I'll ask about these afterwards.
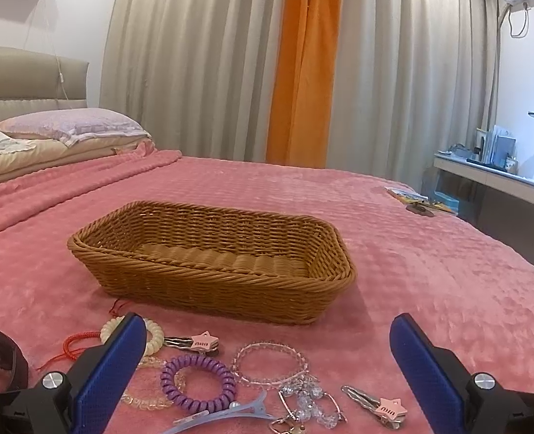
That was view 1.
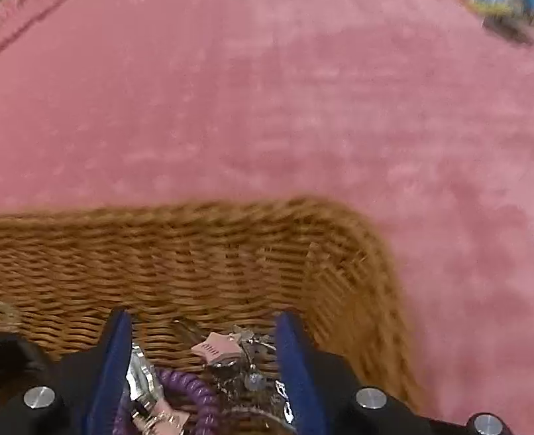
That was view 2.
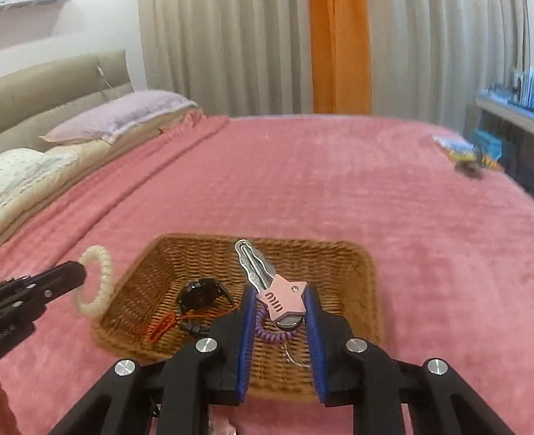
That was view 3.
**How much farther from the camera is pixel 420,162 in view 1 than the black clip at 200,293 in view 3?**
68.7 inches.

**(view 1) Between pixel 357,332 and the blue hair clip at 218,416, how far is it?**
6.3 inches.

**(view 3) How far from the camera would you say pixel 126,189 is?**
26.0 inches.

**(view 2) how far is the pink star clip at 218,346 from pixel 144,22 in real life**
23.9 inches.

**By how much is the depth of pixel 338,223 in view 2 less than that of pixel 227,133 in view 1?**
74.4 inches.

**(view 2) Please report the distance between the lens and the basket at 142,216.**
7.6 inches.

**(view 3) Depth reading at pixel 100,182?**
28.6 inches.

